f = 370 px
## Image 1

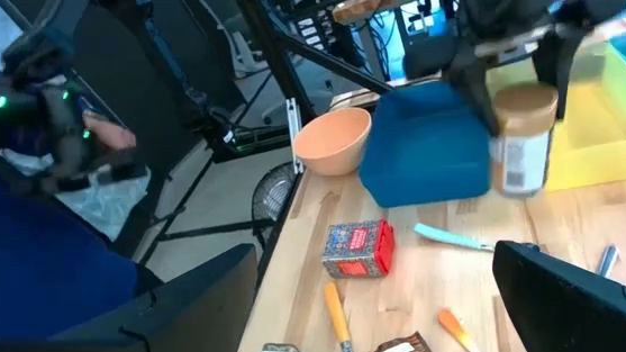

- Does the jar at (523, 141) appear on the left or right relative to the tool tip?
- I'm going with right.
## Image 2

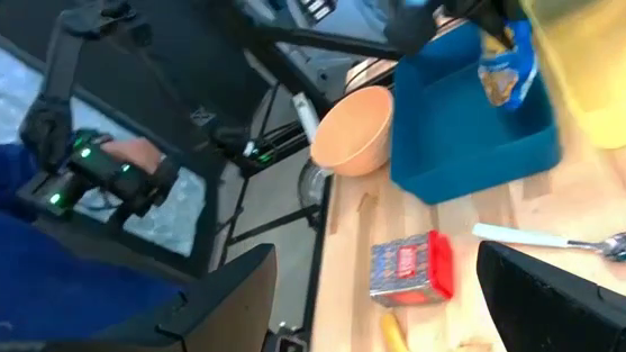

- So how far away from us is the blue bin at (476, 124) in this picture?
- Somewhere near 493 mm.
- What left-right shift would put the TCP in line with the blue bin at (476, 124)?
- Should be 158 mm to the right.
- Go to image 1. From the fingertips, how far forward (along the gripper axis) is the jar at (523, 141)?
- Something like 234 mm.
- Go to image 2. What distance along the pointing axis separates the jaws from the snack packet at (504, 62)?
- The snack packet at (504, 62): 310 mm.
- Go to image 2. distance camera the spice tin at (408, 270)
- 380 mm, roughly.
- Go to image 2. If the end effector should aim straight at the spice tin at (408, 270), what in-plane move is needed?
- I'd say 49 mm to the right and 147 mm down.
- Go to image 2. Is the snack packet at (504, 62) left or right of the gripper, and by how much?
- It comes to 150 mm to the right.
